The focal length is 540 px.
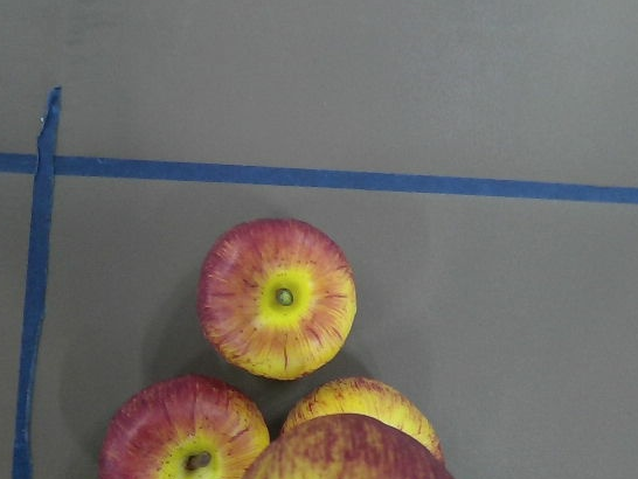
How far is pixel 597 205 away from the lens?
308 mm

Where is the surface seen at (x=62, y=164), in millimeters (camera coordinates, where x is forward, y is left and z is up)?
(263, 126, 37)

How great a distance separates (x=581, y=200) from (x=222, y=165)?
19.9 centimetres

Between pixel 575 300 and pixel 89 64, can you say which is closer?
pixel 89 64

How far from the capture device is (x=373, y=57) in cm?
29.3

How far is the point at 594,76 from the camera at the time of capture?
0.31 metres

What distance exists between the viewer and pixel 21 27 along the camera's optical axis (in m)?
0.27

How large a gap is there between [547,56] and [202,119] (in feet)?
0.65

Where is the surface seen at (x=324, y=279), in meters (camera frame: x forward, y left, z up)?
(0.220, -0.002, -0.016)

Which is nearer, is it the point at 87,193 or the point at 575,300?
the point at 87,193

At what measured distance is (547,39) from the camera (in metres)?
0.31

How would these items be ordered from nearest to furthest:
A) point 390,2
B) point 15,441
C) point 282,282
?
1. point 282,282
2. point 15,441
3. point 390,2

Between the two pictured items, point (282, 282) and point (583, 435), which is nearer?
point (282, 282)

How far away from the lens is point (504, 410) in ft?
0.95

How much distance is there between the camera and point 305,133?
28.4 centimetres

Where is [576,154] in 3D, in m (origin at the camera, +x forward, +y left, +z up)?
(0.308, -0.145, 0.048)

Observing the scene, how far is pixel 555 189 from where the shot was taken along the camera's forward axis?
12.00 inches

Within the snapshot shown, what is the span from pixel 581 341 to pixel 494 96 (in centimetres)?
14.3

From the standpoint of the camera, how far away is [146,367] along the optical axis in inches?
10.32

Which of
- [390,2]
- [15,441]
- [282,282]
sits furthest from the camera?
[390,2]

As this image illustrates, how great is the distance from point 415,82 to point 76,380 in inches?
9.08

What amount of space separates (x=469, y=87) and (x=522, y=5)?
0.197 feet

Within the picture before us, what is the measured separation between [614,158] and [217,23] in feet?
0.76
